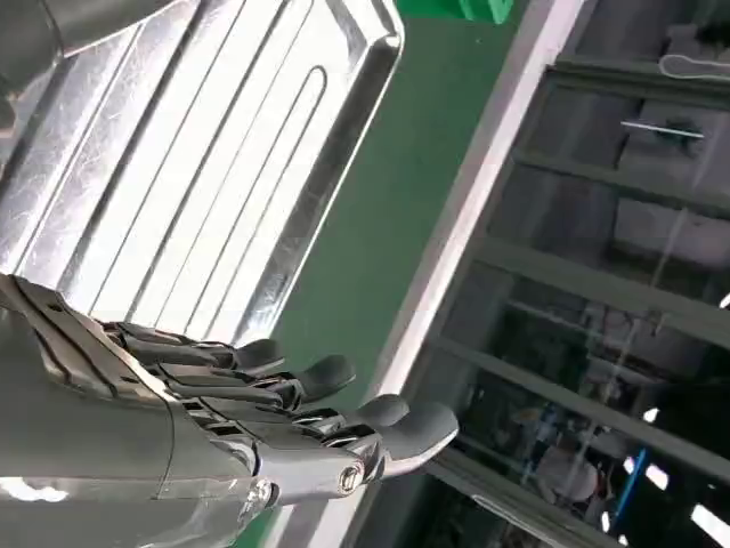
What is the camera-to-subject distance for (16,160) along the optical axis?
0.630 ft

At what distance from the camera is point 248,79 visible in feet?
0.91

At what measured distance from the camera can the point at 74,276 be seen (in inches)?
8.98

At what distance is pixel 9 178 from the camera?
0.630 ft
